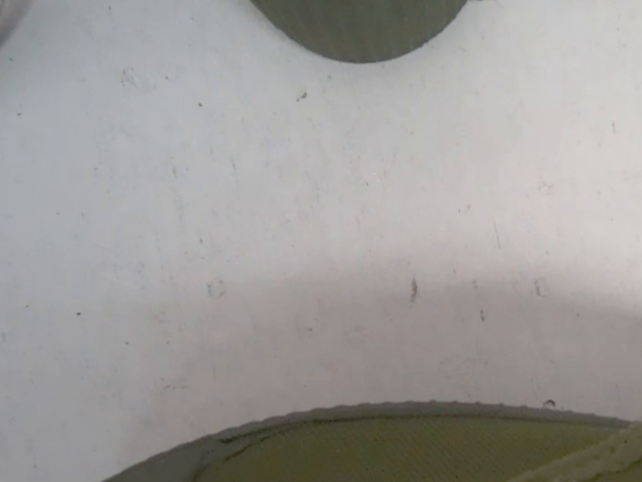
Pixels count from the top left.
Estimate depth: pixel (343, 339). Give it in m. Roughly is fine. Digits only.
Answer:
0.16
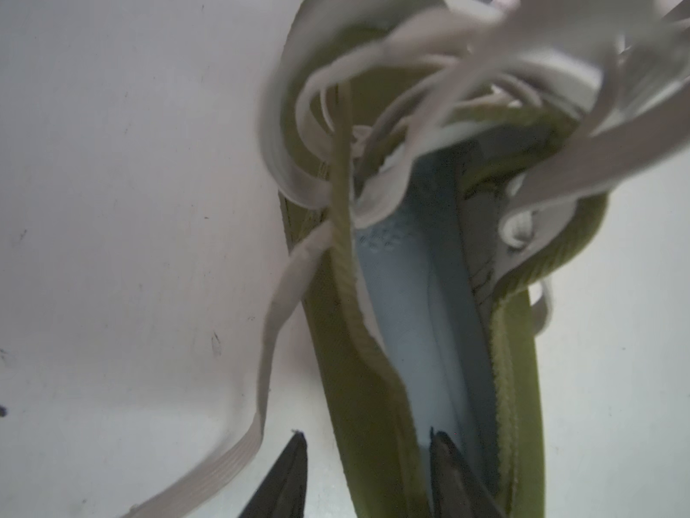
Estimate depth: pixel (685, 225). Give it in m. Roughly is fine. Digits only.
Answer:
0.23
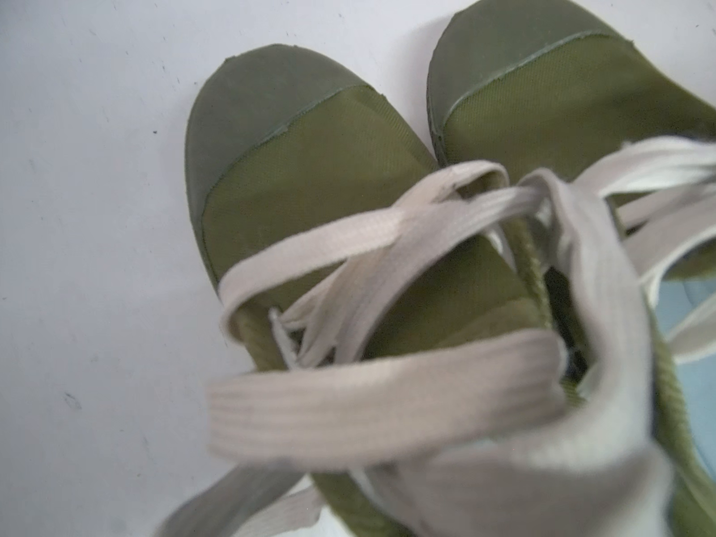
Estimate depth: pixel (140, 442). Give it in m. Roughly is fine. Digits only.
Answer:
0.14
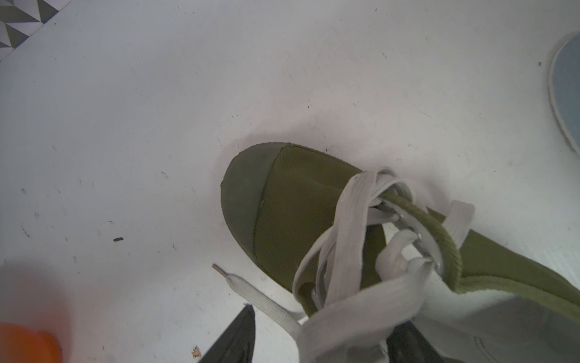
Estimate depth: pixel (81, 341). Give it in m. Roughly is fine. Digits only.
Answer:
0.22
